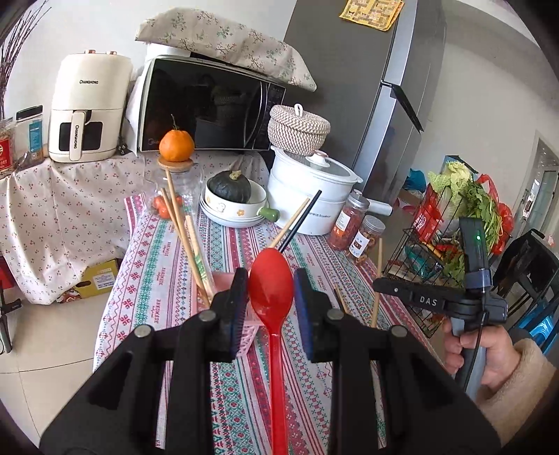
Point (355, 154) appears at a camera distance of 68.7 centimetres.
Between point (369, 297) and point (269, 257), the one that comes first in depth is point (269, 257).
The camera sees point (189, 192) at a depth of 48.2 centimetres.
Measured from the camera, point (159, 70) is 35.4 centimetres away.
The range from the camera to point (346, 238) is 51.6 centimetres.
